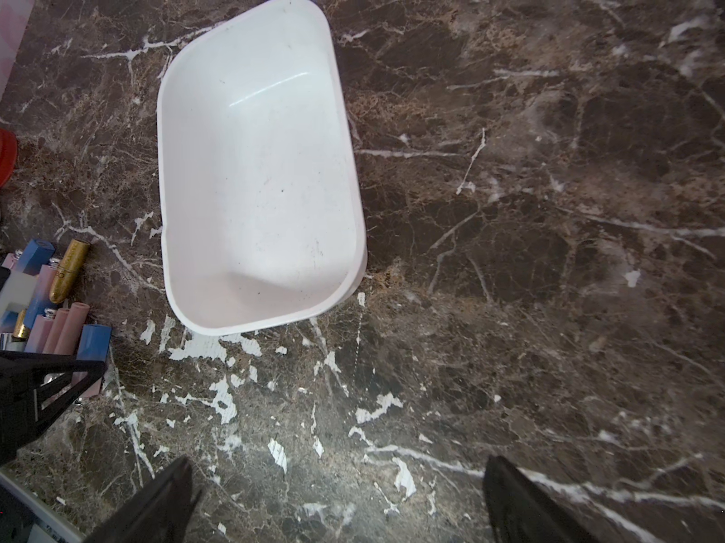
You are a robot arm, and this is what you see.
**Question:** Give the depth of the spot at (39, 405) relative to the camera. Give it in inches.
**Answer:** 9.4 in.

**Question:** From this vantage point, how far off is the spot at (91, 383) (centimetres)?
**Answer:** 29.0 cm.

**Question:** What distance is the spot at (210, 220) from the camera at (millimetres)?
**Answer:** 293 mm.

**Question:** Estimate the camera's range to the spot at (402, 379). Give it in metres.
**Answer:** 0.247 m.

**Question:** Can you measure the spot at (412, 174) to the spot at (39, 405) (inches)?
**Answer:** 14.6 in.

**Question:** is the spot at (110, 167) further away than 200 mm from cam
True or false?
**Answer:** True.

